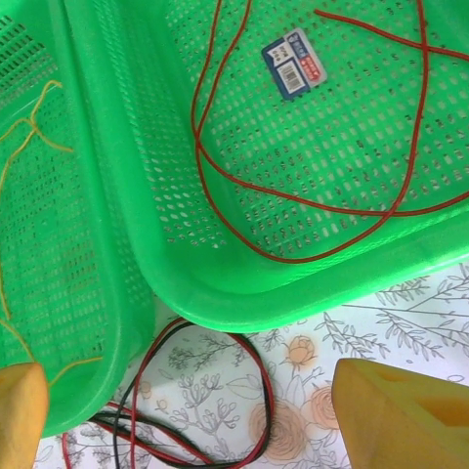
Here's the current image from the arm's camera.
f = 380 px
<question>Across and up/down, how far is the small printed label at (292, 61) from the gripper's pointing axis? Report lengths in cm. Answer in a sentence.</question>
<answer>The sideways and vertical offset from the gripper's axis to the small printed label at (292, 61) is 8.4 cm right and 6.9 cm up.</answer>
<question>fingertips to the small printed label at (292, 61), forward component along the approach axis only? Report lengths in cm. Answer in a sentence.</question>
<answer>The axial distance from the jaws to the small printed label at (292, 61) is 25.5 cm.</answer>
